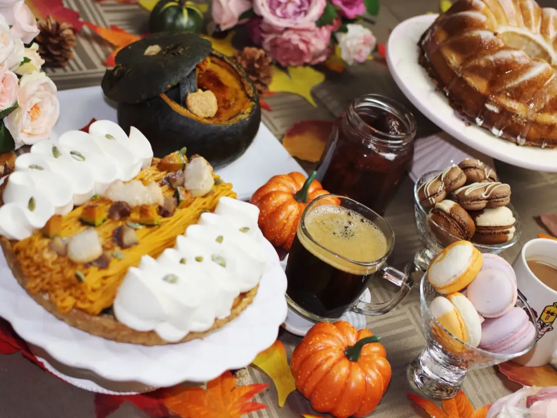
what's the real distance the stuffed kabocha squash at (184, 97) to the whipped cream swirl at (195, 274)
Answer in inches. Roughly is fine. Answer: 9 inches
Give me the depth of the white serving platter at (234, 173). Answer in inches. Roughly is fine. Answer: 34 inches
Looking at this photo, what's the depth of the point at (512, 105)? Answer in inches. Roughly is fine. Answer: 34 inches
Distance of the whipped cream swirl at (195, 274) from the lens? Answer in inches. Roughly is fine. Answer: 25 inches
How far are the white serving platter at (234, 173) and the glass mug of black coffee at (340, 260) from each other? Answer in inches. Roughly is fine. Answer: 8 inches
